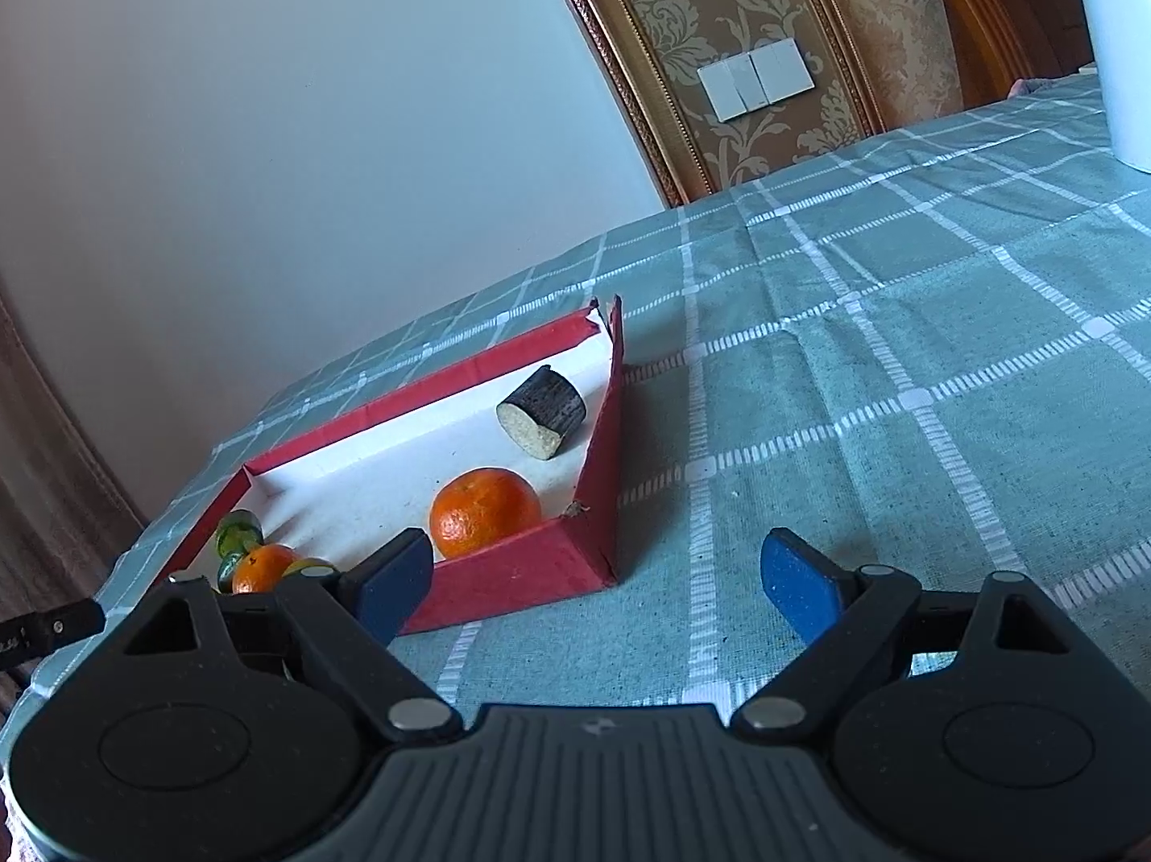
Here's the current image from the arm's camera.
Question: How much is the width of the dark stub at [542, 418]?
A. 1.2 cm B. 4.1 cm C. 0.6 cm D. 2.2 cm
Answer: B.

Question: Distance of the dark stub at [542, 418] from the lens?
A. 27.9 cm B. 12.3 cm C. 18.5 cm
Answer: A.

